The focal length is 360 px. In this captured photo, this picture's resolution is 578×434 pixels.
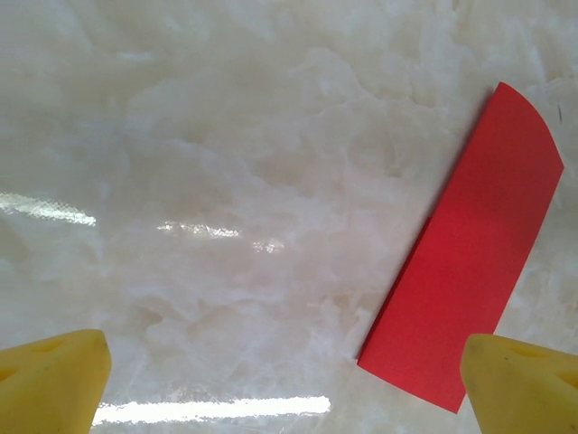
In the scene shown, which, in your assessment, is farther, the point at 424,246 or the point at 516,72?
the point at 516,72

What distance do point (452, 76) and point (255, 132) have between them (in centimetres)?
13.0

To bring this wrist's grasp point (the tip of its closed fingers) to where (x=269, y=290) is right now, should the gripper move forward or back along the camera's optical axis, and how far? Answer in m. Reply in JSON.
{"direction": "forward", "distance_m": 0.078}

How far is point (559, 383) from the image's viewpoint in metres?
0.065

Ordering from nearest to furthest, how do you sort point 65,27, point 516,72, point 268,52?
point 65,27 → point 268,52 → point 516,72

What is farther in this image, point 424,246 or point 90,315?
point 424,246

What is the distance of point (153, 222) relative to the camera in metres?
0.150

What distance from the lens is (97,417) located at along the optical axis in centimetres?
14.5

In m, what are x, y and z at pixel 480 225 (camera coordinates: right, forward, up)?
(0.126, 0.226, -0.004)

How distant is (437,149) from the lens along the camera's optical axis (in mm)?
208

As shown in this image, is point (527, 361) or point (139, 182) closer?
point (527, 361)

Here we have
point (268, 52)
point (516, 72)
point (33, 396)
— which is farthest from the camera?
point (516, 72)

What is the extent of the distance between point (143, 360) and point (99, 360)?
0.067m

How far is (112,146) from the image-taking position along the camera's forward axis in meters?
0.141

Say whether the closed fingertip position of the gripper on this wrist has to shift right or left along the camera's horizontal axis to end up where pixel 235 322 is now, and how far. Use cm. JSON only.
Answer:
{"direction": "left", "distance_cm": 2.3}

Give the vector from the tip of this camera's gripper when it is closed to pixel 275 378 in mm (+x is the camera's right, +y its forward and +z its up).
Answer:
(-5, 82, -44)

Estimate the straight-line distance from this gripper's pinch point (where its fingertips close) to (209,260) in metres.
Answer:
0.076

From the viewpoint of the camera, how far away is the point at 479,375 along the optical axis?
87 mm

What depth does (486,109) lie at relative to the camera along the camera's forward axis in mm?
221

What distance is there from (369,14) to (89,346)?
19.3 cm

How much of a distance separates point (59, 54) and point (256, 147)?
8.4 centimetres

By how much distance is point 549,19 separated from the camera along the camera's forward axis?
0.241 m

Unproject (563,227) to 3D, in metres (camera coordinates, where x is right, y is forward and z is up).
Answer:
(0.207, 0.260, -0.005)

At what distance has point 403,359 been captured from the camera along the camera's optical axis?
206mm

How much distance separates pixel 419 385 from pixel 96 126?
0.721ft

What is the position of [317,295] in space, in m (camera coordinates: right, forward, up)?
(0.018, 0.182, -0.038)

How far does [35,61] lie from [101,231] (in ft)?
0.220
